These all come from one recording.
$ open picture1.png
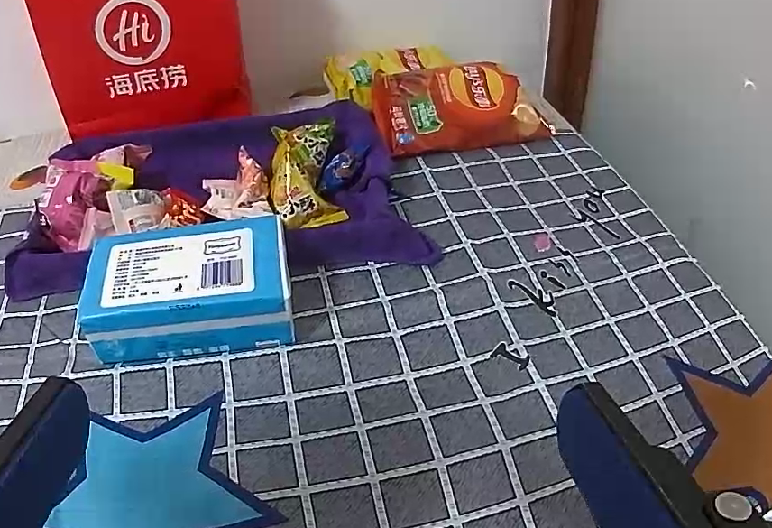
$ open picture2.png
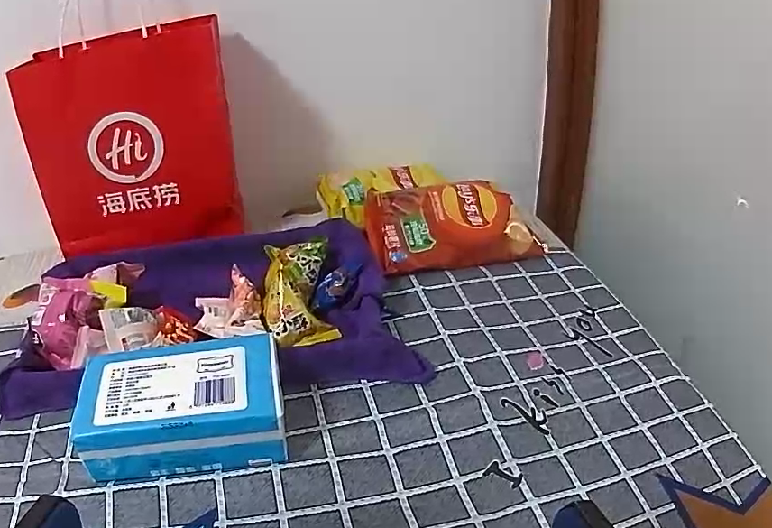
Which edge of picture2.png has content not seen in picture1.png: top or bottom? Top.
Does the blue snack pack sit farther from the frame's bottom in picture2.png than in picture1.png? No.
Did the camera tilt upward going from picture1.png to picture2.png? Yes.
